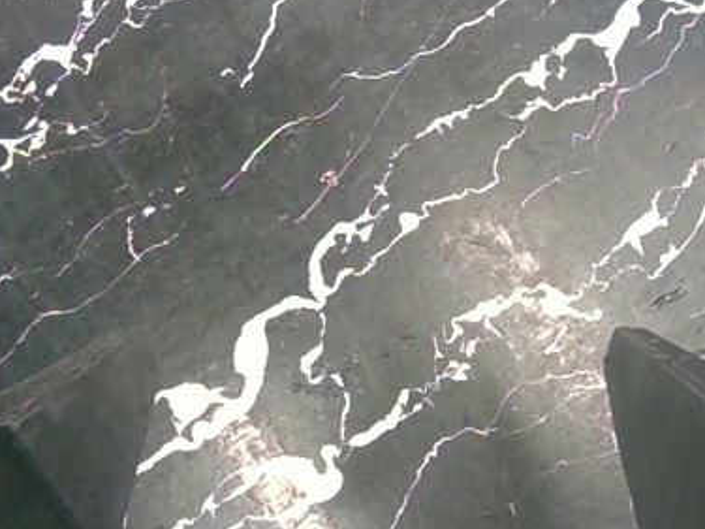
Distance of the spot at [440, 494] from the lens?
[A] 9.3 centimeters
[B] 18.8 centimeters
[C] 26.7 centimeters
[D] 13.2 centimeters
C
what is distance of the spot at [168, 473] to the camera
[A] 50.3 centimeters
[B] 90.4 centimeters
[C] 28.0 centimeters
C
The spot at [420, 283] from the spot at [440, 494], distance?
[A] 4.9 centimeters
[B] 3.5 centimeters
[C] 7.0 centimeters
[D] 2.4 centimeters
C
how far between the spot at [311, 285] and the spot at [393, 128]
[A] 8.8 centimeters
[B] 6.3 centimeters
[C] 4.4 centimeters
B
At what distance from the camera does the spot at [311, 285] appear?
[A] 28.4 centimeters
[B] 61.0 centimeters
A
